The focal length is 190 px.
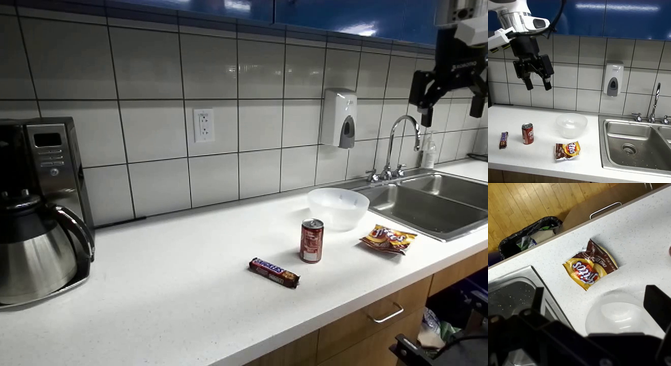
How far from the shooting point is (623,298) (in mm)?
610

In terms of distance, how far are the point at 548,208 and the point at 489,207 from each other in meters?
0.477

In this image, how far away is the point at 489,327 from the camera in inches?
3.81

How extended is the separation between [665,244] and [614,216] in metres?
0.154

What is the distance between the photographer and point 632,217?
48.7cm

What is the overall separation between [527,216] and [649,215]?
44.24 inches

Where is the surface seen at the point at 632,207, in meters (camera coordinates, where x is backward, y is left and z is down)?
(-0.476, -0.129, -0.164)

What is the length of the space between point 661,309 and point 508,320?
0.107 meters

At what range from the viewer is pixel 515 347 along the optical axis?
11.5 cm

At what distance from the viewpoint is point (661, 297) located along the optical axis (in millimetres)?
143

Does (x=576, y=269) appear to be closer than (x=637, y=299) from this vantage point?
Yes

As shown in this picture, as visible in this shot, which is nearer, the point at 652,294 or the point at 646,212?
the point at 652,294

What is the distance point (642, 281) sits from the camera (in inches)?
22.67

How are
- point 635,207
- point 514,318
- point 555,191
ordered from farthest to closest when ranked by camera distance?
point 555,191 > point 635,207 > point 514,318

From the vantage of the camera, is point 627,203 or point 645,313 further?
point 645,313

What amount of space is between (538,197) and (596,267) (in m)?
1.009

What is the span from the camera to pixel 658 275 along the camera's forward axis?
0.563 metres

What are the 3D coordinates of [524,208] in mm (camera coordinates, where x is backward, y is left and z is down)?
(-1374, 412, -497)

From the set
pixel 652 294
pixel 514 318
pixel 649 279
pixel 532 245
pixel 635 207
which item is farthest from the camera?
pixel 532 245

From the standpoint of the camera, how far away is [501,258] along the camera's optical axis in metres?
0.999

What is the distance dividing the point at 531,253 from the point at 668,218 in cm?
37.6

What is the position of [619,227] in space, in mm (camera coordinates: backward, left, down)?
(-502, -102, -123)

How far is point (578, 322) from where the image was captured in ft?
2.249
